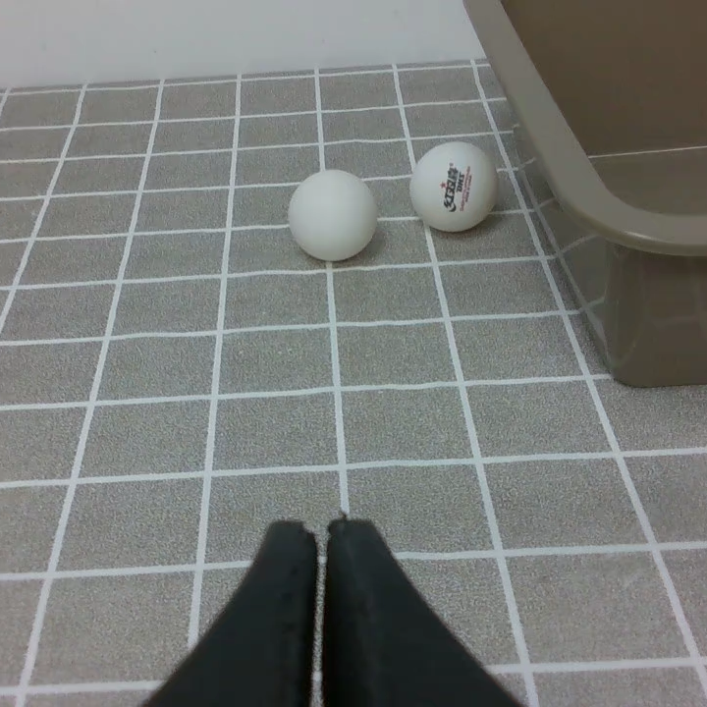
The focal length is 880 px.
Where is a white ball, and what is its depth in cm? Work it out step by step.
Location: (334, 202)
Endpoints: (301, 183), (364, 247)
Size in pixels = sqrt((364 - 301)^2 + (247 - 183)^2) = 90 px
Real size: about 3.9 cm
Distance = focal length * real size / size in pixels = 880 * 3.9 / 90 = 38.1 cm
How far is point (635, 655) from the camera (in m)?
0.248
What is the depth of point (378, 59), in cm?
55.0
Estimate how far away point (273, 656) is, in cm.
8.2
